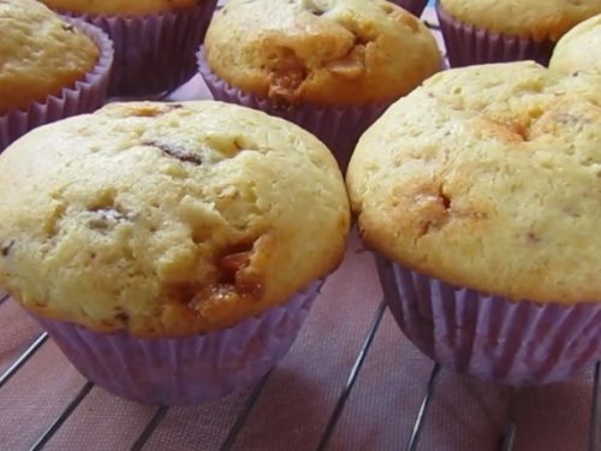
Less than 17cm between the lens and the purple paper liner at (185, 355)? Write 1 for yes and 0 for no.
0
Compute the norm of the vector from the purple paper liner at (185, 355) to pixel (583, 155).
10.9cm.
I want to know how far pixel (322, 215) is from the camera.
32.3cm.
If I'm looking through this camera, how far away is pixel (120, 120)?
33.8cm.
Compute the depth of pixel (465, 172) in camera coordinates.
32.2cm.
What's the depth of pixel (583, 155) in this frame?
32.3cm.
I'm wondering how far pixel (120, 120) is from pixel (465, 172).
8.9cm.
